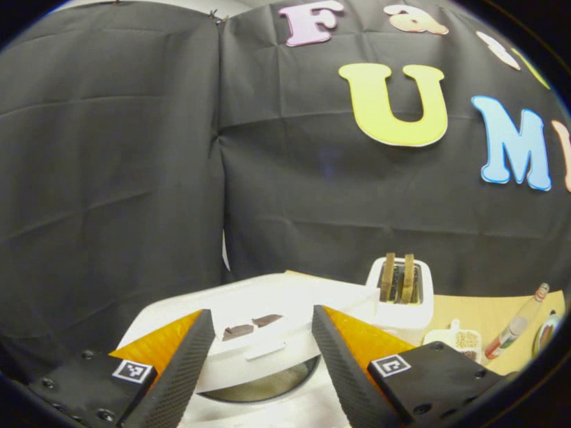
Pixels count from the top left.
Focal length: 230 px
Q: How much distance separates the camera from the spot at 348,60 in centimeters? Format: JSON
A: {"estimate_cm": 49.8}
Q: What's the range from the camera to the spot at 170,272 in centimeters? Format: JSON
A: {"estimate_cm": 62.2}
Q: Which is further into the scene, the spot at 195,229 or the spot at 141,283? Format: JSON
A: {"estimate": "spot at 195,229"}
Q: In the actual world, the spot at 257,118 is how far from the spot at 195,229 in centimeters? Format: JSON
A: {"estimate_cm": 46.7}
